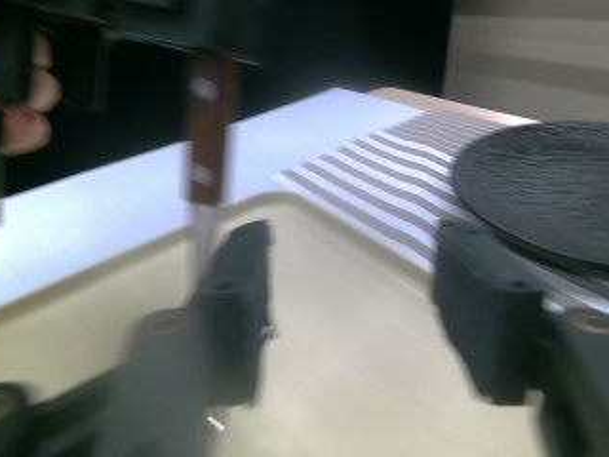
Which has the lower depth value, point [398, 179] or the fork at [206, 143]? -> the fork at [206, 143]
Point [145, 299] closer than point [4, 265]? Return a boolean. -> true
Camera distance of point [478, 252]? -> roughly 3 in
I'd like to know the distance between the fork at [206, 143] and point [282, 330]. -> roughly 5 in
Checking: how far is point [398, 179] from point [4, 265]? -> roughly 13 in
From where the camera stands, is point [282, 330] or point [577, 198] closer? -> point [282, 330]
